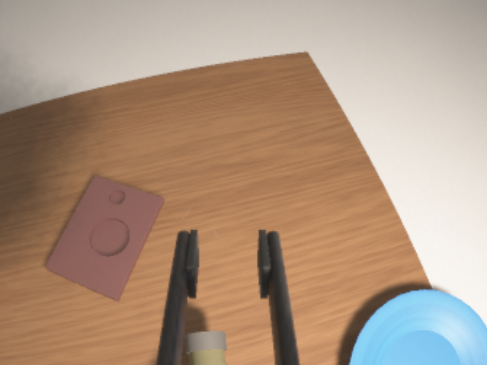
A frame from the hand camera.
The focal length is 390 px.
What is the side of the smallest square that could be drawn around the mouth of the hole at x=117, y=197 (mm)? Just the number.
16
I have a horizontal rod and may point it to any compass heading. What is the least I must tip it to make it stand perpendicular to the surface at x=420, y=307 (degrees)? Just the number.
64
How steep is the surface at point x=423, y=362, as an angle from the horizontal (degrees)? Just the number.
0
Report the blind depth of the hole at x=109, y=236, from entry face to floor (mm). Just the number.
5
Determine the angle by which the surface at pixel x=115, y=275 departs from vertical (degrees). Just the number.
90
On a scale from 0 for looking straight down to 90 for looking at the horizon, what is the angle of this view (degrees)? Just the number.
32
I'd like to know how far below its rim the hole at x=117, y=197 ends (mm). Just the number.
5
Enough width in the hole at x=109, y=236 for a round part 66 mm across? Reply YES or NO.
NO
